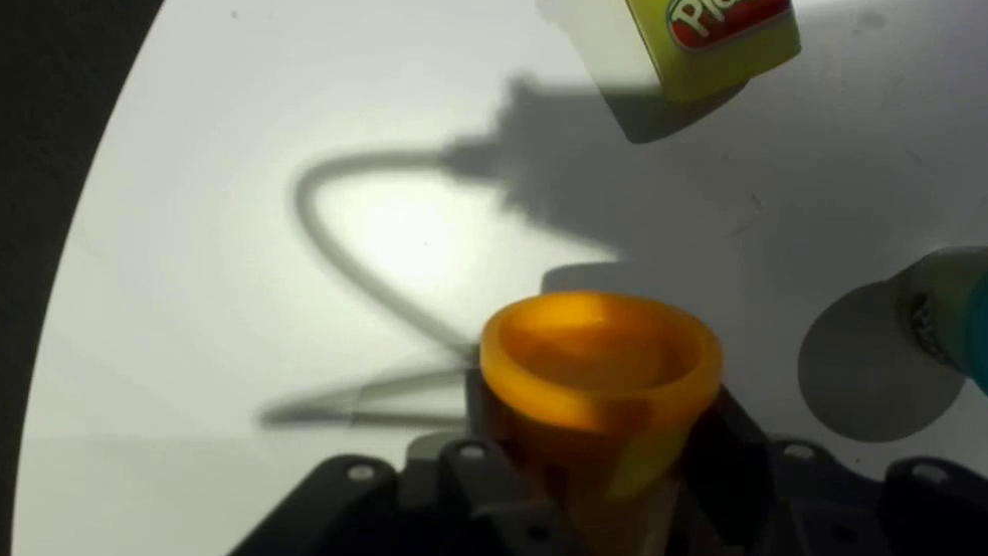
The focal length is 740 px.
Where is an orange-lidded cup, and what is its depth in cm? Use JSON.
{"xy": [600, 360], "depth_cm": 17.5}
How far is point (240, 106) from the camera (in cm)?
24.8
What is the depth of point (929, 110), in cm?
23.3
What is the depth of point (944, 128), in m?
0.233
